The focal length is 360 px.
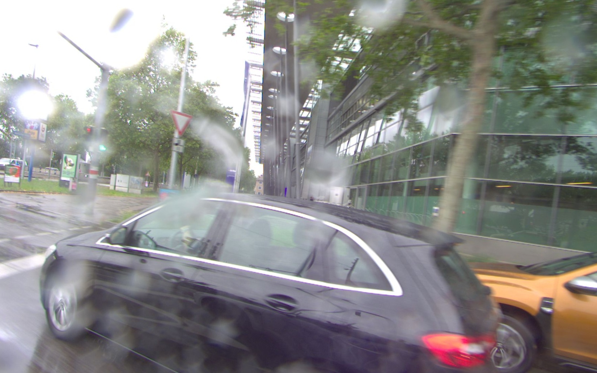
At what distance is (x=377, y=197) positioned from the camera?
26.3m

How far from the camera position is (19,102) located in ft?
208

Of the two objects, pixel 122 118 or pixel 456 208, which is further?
pixel 122 118

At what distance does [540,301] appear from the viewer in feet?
12.5

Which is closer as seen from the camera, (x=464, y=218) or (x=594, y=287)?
(x=594, y=287)

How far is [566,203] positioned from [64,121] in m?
72.3

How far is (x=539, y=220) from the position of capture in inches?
595

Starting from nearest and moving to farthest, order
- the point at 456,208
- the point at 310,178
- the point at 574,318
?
the point at 574,318, the point at 456,208, the point at 310,178

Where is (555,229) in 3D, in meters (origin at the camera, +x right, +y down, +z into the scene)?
(10.47, 1.71, 14.80)

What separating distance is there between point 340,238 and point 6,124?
80010 millimetres

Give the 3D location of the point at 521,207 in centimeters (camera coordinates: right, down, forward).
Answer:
(945, 89, 1539)

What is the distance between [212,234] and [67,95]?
91002 millimetres

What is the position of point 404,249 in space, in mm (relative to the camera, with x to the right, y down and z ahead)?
(584, 337, 1972)

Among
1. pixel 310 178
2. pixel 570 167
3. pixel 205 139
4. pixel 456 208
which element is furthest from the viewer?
pixel 310 178

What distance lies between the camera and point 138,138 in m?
33.8

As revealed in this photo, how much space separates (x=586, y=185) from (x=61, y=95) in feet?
296

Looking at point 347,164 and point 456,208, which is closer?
point 456,208

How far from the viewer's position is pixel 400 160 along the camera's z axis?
67.7 m

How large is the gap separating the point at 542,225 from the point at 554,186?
62.3 inches

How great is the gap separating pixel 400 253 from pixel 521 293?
2.84 m

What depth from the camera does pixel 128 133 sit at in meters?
34.1

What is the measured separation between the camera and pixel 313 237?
2026 millimetres

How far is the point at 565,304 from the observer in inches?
145
